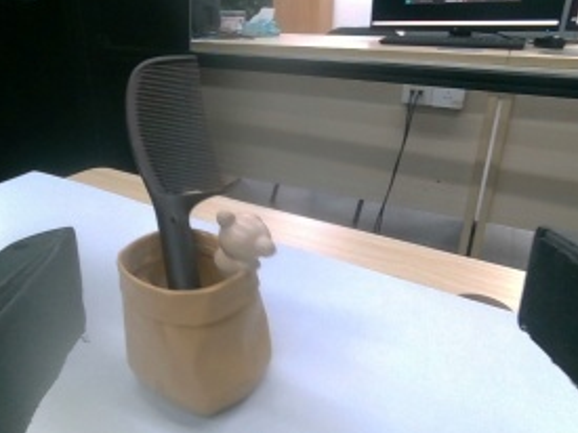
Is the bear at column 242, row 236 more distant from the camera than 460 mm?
no

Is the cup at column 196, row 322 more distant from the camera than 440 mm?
no

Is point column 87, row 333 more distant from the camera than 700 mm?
no

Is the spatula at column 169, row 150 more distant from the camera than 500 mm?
no

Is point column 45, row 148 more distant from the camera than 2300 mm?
no

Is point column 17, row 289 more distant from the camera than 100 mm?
no

